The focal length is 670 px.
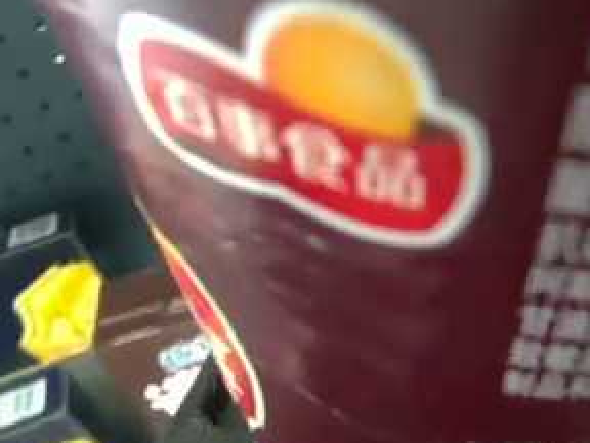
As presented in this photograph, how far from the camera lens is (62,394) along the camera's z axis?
349 millimetres

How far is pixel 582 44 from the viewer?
28 mm

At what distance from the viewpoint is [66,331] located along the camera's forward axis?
18.94 inches

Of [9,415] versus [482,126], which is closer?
[482,126]

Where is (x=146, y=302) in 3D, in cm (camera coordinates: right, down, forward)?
(-6.4, 3.6, 31.5)

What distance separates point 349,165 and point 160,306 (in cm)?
28.6

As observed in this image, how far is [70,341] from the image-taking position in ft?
1.587

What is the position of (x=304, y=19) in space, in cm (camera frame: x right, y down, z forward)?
(0.1, -0.9, 3.2)

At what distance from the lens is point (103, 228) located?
51.0 cm

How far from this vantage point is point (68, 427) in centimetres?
34.8

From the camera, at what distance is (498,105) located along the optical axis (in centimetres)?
3.1

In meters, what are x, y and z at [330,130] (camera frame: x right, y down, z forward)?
(0.002, -0.005, 0.035)

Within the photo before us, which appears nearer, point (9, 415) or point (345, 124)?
point (345, 124)

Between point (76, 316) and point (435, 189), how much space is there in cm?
47.1

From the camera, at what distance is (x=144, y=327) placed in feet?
1.004

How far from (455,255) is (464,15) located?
13mm

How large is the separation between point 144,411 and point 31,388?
0.192 ft

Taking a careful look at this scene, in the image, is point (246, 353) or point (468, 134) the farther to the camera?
point (246, 353)

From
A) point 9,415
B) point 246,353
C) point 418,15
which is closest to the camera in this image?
point 418,15

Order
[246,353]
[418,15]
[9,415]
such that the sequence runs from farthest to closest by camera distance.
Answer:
[9,415] > [246,353] > [418,15]

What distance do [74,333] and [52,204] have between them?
0.289ft

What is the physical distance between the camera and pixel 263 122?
37 millimetres
